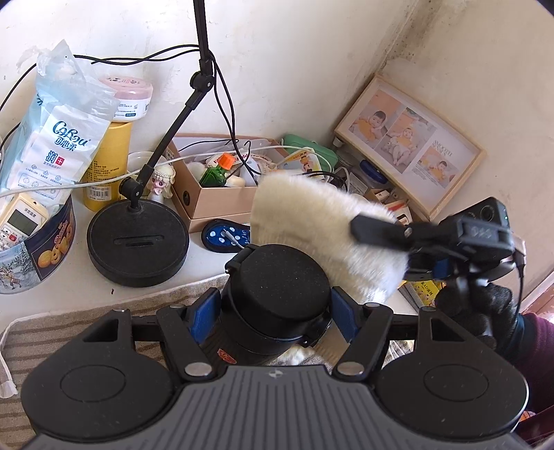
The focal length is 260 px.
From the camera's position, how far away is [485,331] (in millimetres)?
148

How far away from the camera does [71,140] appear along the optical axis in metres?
0.195

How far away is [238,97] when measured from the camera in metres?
0.483

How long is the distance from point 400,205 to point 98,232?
2.069ft

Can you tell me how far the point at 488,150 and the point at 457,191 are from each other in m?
0.138

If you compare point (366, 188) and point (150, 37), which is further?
point (366, 188)

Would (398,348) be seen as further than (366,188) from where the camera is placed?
No

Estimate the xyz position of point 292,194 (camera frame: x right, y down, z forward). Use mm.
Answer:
(12, -25, 178)

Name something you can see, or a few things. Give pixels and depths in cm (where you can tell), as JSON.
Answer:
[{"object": "striped towel", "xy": [68, 311], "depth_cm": 23.7}, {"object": "blue dotted pouch", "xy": [224, 236], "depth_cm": 43.9}, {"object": "black container", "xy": [277, 297], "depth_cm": 12.5}, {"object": "open cardboard box", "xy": [222, 204], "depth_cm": 42.0}, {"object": "cookie tin", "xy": [38, 249]}]

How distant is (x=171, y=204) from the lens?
0.434 metres

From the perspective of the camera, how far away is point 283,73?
49.3 cm

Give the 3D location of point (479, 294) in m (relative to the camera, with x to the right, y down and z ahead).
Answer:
(0.168, 0.052, 0.160)

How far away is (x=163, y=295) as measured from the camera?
323 mm

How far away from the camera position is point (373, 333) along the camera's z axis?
0.253ft

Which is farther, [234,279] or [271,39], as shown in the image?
[271,39]

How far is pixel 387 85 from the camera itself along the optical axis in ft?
1.944

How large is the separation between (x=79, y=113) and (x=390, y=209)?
60.4 cm

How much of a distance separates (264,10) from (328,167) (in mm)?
369
